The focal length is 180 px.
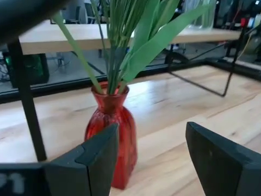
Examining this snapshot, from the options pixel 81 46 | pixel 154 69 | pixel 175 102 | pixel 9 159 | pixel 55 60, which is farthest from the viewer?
pixel 55 60

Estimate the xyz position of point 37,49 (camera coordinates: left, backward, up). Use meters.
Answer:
(0.095, -0.184, 0.049)

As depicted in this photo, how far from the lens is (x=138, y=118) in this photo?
327 mm

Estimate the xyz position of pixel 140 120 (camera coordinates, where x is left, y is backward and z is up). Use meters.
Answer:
(-0.020, -0.321, -0.041)

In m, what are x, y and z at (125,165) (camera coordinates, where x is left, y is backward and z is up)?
(0.005, -0.192, -0.074)

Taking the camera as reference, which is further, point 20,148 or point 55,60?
point 55,60

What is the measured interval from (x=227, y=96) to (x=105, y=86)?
36.6 cm

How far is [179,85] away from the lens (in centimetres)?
48.0

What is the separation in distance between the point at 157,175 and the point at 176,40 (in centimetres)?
19.8

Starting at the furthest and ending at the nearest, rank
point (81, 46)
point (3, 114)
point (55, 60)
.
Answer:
point (55, 60) → point (3, 114) → point (81, 46)

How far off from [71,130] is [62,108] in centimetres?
8.2

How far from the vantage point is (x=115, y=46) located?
0.162 m

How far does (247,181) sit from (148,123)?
0.855 ft

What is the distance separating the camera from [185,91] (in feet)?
1.455

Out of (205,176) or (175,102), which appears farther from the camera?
(175,102)

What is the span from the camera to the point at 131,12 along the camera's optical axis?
0.504ft

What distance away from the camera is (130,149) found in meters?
0.195

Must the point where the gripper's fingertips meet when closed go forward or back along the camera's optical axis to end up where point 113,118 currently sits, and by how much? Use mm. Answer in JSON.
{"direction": "forward", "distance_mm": 70}

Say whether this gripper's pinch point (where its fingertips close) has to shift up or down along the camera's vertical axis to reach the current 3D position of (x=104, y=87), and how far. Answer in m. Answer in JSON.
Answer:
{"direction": "up", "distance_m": 0.031}

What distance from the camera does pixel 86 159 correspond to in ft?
0.206

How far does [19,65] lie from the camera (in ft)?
0.592

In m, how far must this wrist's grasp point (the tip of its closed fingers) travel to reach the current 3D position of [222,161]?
0.048

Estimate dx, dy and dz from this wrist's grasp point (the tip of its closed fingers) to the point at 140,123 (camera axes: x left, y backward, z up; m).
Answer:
(-0.004, -0.204, -0.025)

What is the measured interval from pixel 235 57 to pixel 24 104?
1.369 ft

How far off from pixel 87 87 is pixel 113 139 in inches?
14.76

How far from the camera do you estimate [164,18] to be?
163 millimetres

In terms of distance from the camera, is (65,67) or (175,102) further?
(65,67)
